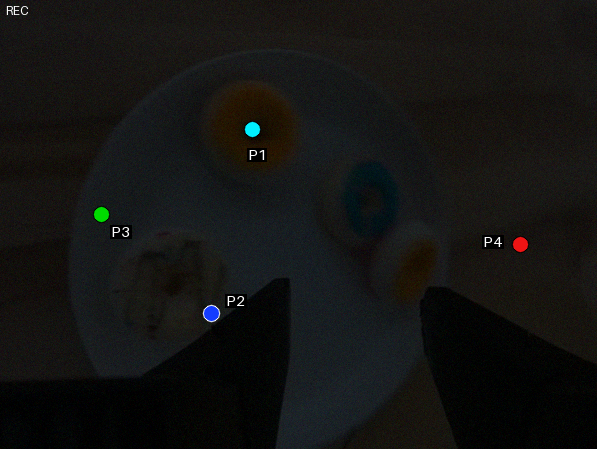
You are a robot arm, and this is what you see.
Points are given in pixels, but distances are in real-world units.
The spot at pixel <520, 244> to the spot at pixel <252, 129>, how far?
239 millimetres.
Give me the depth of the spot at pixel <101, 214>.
158 millimetres.
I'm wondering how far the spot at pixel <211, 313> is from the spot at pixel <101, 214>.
60 millimetres.
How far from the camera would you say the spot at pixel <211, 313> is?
177 millimetres.
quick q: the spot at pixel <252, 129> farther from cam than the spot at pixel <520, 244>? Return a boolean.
False
